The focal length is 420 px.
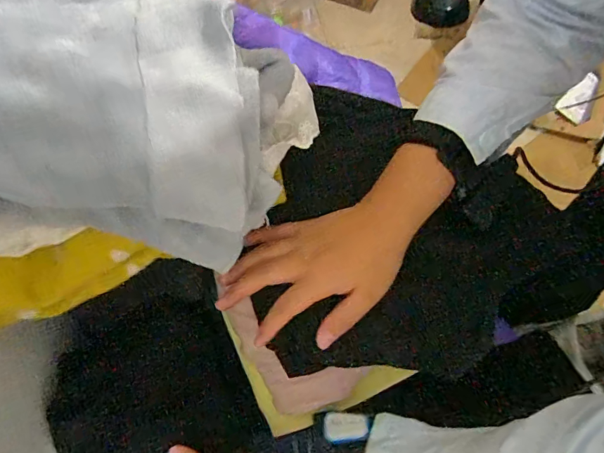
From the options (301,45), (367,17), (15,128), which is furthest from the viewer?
(367,17)

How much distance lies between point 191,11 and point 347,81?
1.675ft

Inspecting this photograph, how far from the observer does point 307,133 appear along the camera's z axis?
1.092ft

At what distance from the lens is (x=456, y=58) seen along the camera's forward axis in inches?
13.80

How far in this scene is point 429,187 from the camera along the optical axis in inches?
13.52

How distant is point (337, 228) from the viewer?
1.142ft

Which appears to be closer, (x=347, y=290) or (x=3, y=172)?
(x=3, y=172)

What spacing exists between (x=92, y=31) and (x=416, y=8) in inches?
58.87

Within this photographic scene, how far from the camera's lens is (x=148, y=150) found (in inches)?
10.28

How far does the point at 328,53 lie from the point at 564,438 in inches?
24.90

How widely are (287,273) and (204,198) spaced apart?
101 mm

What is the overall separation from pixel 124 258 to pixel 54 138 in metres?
0.128

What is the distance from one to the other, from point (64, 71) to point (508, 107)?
1.031 feet

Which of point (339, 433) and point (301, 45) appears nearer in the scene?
point (339, 433)

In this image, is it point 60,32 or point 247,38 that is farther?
point 247,38

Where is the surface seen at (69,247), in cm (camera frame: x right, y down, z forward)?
(-19.6, 1.8, 34.9)

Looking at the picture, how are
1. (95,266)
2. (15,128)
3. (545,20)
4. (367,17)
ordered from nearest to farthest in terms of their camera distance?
(15,128)
(545,20)
(95,266)
(367,17)

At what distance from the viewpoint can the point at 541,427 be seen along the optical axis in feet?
0.882

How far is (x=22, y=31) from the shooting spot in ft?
0.821

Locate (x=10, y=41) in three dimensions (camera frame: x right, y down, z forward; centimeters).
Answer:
(-17.6, -11.2, 24.7)

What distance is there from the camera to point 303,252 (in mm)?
344

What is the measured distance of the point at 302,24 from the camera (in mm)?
1326

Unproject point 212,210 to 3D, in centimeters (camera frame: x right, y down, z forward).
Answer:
(-5.9, -1.0, 27.7)
